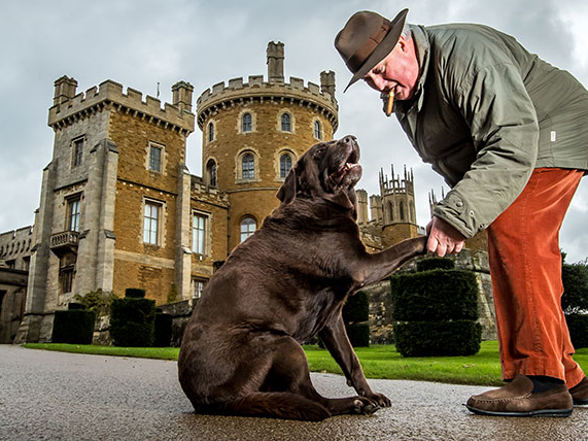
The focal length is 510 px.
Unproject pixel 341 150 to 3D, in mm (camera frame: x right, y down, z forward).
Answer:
(260, -381, 2813)

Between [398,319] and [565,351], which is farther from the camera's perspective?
[398,319]

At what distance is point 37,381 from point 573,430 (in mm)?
4103

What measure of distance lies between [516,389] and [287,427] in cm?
115

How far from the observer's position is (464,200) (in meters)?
2.23

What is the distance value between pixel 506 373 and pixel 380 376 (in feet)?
10.5

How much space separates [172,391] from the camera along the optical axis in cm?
393

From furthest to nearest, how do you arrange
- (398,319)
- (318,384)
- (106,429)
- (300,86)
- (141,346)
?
(300,86) → (141,346) → (398,319) → (318,384) → (106,429)

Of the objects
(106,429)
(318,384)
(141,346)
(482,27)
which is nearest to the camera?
(106,429)

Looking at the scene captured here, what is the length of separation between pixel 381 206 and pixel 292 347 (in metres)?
50.8

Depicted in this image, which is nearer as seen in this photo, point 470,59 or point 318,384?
point 470,59

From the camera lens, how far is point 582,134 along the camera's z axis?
261 centimetres

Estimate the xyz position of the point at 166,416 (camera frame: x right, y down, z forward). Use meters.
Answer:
(-0.63, 0.96, 2.53)

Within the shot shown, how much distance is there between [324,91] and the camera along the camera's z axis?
34.3 meters

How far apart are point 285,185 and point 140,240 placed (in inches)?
933

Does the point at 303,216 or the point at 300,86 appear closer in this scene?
the point at 303,216

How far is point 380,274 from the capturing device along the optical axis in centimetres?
246

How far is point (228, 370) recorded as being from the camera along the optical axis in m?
2.40

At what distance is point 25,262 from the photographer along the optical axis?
35249 millimetres

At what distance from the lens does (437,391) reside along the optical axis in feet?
12.9

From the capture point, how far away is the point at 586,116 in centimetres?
261

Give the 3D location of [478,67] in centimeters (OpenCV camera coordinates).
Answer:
(89, -74, 246)

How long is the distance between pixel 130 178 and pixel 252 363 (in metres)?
24.9
